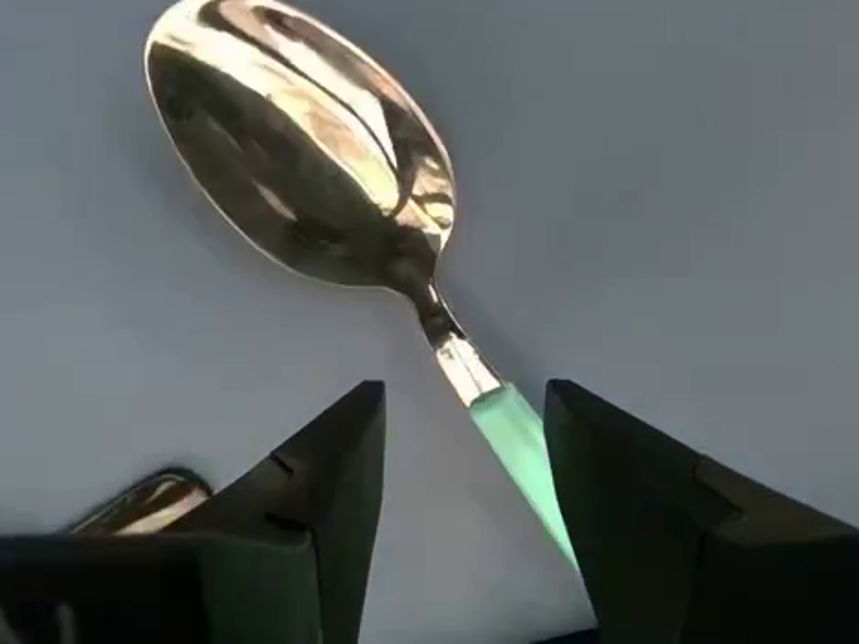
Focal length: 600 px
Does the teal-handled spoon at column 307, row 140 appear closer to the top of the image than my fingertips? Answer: yes
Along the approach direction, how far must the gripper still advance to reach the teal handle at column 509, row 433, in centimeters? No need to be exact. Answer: approximately 2 cm
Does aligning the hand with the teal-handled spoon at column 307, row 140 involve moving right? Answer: no
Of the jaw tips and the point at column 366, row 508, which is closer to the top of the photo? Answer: the jaw tips
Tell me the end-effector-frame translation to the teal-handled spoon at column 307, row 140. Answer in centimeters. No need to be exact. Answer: 3 cm left; 5 cm up; 1 cm forward
